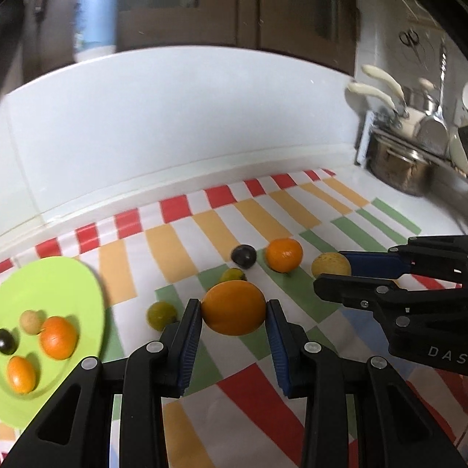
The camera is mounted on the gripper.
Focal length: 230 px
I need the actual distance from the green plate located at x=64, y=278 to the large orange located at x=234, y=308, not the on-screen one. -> around 8.7 in
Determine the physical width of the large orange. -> around 1.3 in
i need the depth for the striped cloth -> around 5.2 in
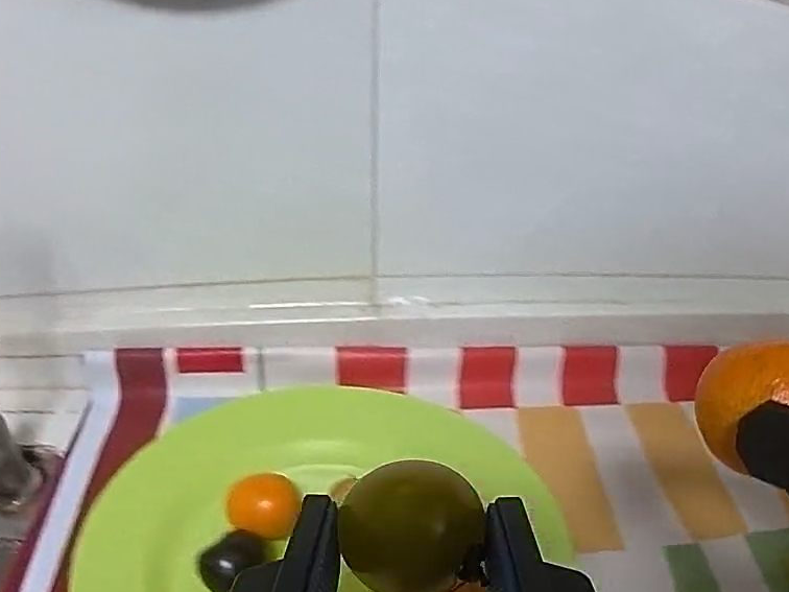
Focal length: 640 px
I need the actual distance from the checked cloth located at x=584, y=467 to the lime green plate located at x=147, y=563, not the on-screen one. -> around 8.8 in
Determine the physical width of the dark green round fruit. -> around 1.0 in
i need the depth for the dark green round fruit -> around 4.3 in
